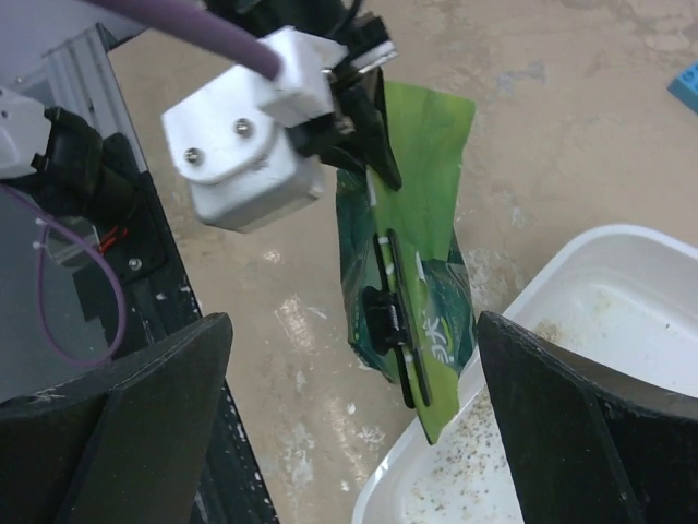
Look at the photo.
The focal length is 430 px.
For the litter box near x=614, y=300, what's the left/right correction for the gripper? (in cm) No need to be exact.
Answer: right by 24cm
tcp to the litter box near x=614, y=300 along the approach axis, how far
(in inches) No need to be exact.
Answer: about 6in
